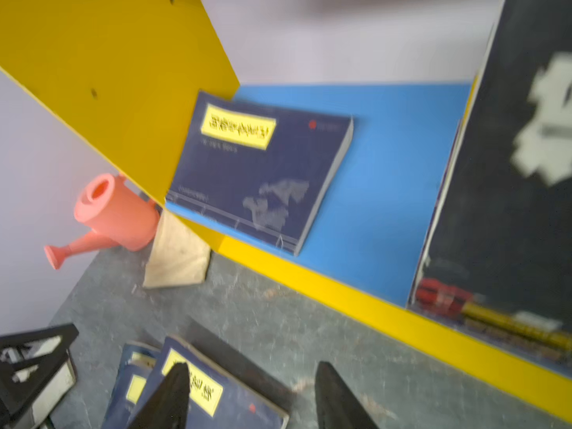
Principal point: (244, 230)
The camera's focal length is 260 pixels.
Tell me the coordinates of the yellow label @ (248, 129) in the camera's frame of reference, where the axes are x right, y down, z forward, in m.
(-0.003, -0.100, 0.292)

